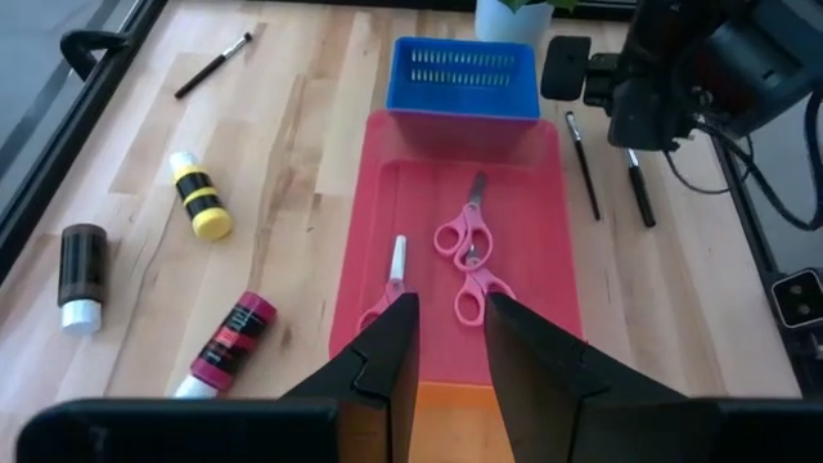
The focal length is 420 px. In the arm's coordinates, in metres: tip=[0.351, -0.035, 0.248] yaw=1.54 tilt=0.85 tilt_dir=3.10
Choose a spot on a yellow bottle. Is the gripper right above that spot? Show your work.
Yellow bottle: pixel (207, 212)
Where the gripper would land: (422, 415)
Gap right in the picture ≈ -0.202 m
Gap up in the picture ≈ 0.171 m
Picture right, in the arm's axes = (cos(yaw), sin(yaw)) = (cos(1.54), sin(1.54)) = (0.031, 1.000)
Picture up, in the arm's axes = (-sin(yaw), cos(yaw)) = (-1.000, 0.031)
Move = gap right × picture right + gap up × picture up = -0.202 × (0.031, 1.000) + 0.171 × (-1.000, 0.031) = (-0.177, -0.197) m
Goal = tip + move = (0.351, -0.035) + (-0.177, -0.197) = (0.174, -0.232) m
Length of the move = √((-0.177)² + (-0.197)²) = 0.265 m
Lined up (within 0.02 m)? 0.265 ≥ 0.02, so no
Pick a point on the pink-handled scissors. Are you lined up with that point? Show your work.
Pink-handled scissors: pixel (467, 225)
Where the gripper would land: (422, 415)
Gap right in the picture ≈ 0.044 m
Gap up in the picture ≈ 0.170 m
Picture right, in the arm's axes = (cos(yaw), sin(yaw)) = (cos(1.54), sin(1.54)) = (0.031, 1.000)
Picture up, in the arm's axes = (-sin(yaw), cos(yaw)) = (-1.000, 0.031)
Move = gap right × picture right + gap up × picture up = 0.044 × (0.031, 1.000) + 0.170 × (-1.000, 0.031) = (-0.169, 0.049) m
Goal = tip + move = (0.351, -0.035) + (-0.169, 0.049) = (0.182, 0.014) m
Length of the move = √((-0.169)² + 0.049²) = 0.176 m
Lined up (within 0.02 m)? 0.176 ≥ 0.02, so no
